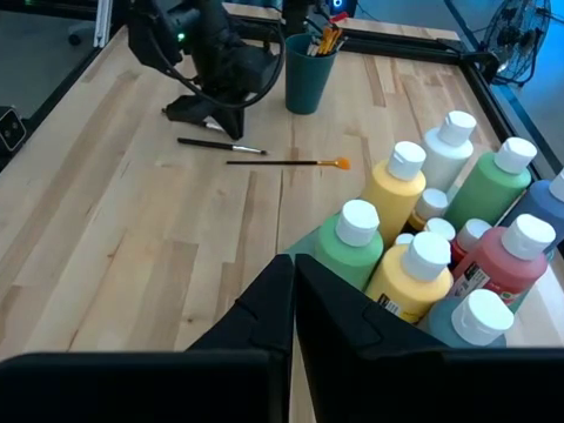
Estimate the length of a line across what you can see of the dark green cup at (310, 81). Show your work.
Actual span ≈ 12.1 cm
Opposite edges: (310, 35), (310, 113)
Apparent span = 113 − 35 = 78 px
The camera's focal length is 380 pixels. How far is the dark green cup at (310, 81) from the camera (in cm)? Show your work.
Distance = focal length × actual span / apparent span = 380 × 12.1 / 78 = 58.9 cm
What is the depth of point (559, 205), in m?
0.33
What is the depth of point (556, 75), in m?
2.77
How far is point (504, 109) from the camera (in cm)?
66.6
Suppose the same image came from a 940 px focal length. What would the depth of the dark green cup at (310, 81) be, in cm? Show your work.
Distance = focal length × actual span / apparent span = 940 × 12.1 / 78 = 145.8 cm
